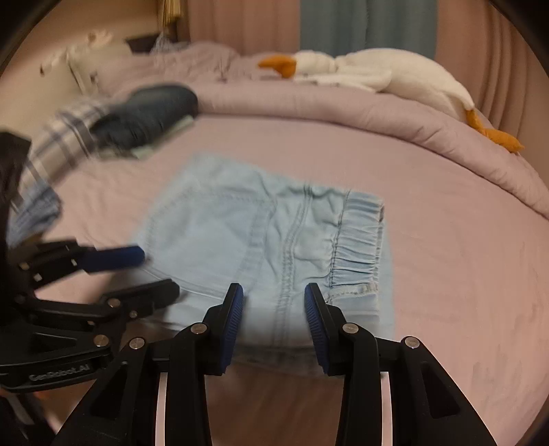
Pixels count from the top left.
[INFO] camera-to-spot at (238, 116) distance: 18.6 inches.
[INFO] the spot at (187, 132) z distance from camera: 16.9 inches.
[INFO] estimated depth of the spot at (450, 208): 9.8 inches.
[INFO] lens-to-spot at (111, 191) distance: 11.7 inches.
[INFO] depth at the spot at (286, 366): 4.7 inches.
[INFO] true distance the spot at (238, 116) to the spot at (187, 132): 5.3 inches.
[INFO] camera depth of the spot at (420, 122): 13.8 inches.
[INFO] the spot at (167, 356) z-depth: 2.4 inches.
